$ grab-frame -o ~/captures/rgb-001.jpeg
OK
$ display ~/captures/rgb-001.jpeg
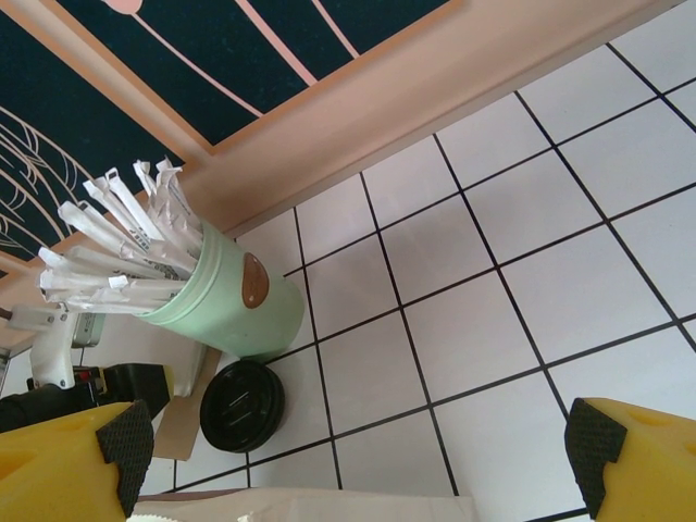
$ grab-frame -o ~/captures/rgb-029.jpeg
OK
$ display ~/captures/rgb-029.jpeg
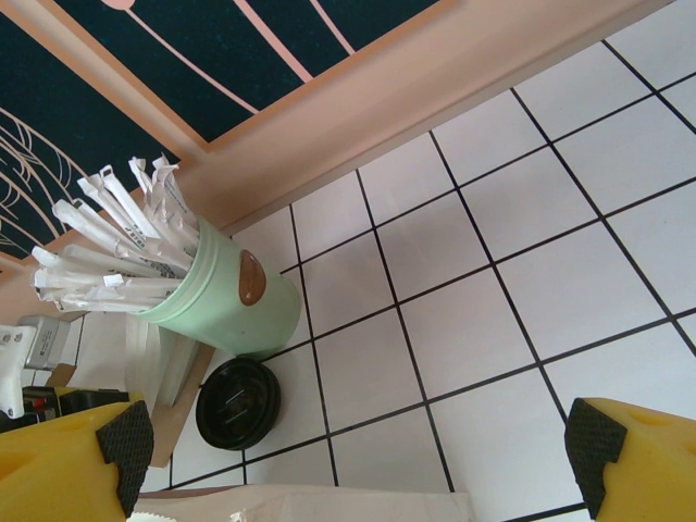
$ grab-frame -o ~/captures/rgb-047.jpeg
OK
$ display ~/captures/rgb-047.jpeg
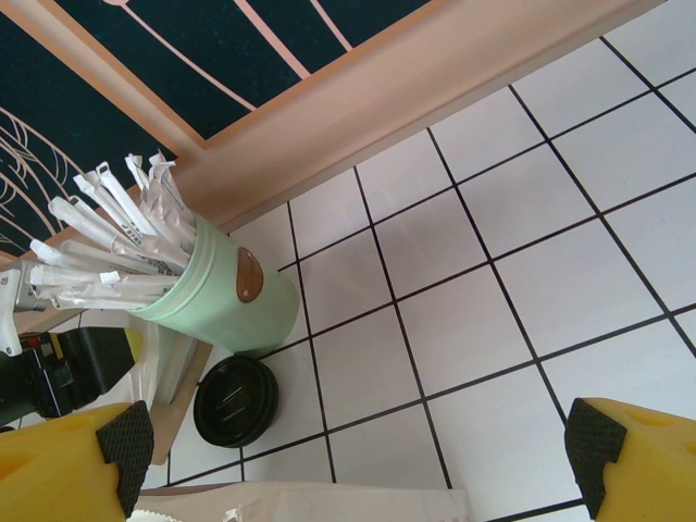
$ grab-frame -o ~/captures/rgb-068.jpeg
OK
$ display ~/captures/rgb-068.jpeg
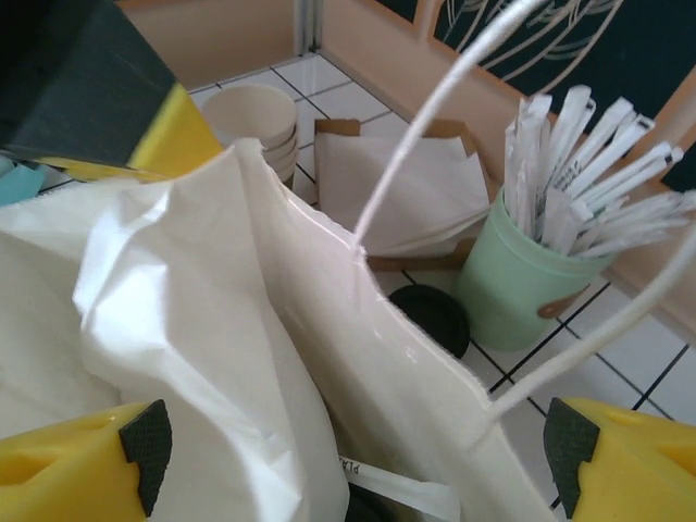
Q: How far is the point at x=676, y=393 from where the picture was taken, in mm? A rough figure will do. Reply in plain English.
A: By my estimate, the point at x=676, y=393 is 434 mm from the camera.
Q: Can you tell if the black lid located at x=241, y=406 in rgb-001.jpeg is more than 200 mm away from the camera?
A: yes
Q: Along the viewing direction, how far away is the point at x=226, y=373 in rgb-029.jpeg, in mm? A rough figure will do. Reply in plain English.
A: Relative to the camera, the point at x=226, y=373 in rgb-029.jpeg sits at a depth of 453 mm.
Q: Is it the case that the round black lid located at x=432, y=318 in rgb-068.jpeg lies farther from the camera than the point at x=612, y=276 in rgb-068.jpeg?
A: no
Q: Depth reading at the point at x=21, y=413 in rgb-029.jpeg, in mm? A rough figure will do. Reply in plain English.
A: The point at x=21, y=413 in rgb-029.jpeg sits 321 mm from the camera.
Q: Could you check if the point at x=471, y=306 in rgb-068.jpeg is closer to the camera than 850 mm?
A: yes
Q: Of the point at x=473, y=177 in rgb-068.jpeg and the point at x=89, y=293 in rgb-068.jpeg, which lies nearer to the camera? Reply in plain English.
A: Of the point at x=473, y=177 in rgb-068.jpeg and the point at x=89, y=293 in rgb-068.jpeg, the camera is closer to the point at x=89, y=293 in rgb-068.jpeg.
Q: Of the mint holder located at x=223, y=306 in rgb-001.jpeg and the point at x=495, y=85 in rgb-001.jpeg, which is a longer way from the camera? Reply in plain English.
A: Looking at the mint holder located at x=223, y=306 in rgb-001.jpeg and the point at x=495, y=85 in rgb-001.jpeg, the one further back is the point at x=495, y=85 in rgb-001.jpeg.
